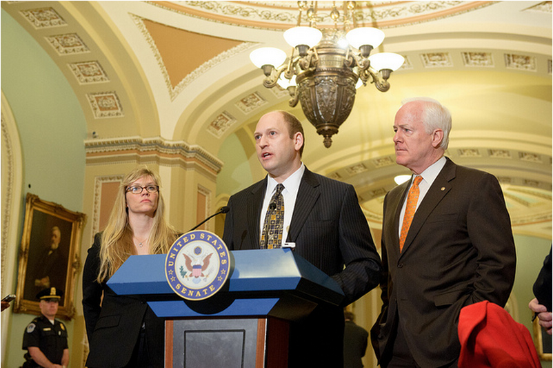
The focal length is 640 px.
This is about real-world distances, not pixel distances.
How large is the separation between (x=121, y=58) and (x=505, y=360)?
7.12 metres

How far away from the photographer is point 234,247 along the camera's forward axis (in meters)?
2.64

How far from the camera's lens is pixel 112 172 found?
330 inches

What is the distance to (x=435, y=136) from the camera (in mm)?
2723

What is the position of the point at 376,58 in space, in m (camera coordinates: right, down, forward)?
(0.96, -1.21, 6.16)

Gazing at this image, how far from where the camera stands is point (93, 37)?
7707 millimetres

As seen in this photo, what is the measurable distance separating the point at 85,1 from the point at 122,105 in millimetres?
1555

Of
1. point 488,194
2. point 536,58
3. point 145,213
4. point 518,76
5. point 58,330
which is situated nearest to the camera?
point 488,194

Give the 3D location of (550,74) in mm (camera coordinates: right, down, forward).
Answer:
(3568, -1418, 8281)

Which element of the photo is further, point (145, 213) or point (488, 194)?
point (145, 213)

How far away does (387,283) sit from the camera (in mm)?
2814

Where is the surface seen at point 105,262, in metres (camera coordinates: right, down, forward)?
(-0.79, 0.36, 2.96)

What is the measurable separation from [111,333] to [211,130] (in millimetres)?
6696

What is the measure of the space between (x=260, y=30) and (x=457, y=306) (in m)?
6.55

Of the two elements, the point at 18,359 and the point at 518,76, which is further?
the point at 518,76

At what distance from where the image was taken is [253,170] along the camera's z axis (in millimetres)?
11461

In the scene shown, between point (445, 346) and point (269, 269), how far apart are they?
0.87 m

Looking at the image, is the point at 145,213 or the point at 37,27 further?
the point at 37,27

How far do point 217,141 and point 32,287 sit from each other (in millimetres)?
3555

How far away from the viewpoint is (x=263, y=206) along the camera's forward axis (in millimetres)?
2652

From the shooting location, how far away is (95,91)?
8352 mm

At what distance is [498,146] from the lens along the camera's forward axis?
39.3ft

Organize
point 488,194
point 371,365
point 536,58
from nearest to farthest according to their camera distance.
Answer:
point 488,194
point 536,58
point 371,365
